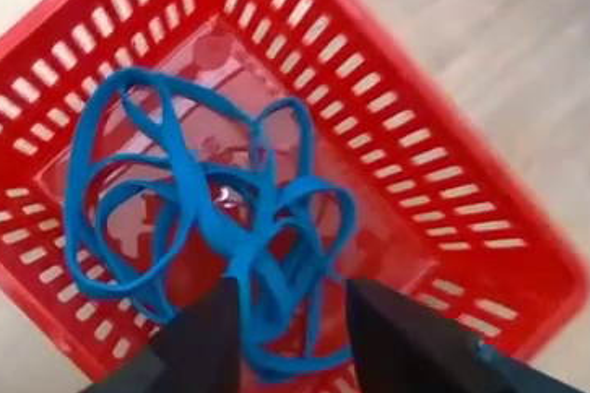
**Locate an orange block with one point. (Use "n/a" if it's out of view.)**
n/a

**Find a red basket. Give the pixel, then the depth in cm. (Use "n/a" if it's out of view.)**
(433, 143), 15 centimeters

